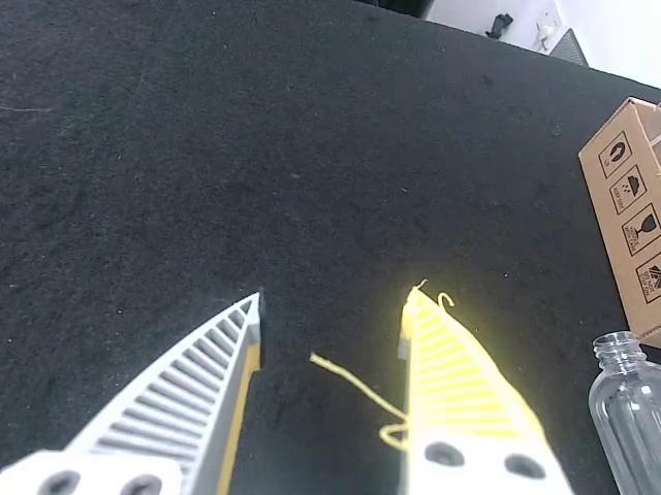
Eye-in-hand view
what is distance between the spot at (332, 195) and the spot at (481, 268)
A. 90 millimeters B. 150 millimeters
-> A
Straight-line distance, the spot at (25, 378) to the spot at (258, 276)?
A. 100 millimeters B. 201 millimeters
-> A
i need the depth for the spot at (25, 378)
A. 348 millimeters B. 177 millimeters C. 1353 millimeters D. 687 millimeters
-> B
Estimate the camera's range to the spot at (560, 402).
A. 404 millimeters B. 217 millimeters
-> B
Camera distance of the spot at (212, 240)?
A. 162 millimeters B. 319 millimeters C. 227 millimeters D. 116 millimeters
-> C
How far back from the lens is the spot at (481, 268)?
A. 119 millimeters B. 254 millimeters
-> B
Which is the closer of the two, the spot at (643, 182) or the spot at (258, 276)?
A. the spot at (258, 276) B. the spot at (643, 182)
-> A
